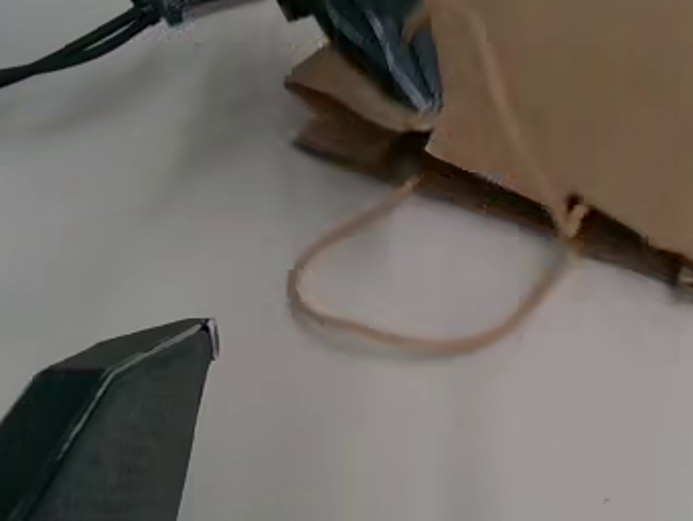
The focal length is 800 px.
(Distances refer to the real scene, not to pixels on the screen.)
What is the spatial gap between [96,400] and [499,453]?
0.18 meters

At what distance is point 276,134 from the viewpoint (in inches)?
13.34

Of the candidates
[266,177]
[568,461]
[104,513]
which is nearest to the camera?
[104,513]

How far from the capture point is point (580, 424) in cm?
23.5

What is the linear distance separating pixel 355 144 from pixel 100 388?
0.818 feet

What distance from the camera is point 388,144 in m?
0.31

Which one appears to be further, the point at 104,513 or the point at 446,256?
the point at 446,256

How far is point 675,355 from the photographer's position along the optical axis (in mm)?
245

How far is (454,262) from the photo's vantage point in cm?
28.3

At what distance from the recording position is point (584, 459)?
227 millimetres

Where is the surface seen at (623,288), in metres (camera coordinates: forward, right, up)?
(0.265, 0.095, -0.010)

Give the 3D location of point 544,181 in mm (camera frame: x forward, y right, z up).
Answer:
(276, 70, 28)

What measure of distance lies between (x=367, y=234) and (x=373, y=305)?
0.03 m

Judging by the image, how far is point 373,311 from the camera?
0.895 ft

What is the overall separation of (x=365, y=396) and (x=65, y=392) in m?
0.18

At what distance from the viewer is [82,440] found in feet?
0.23

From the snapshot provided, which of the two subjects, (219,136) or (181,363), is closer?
(181,363)
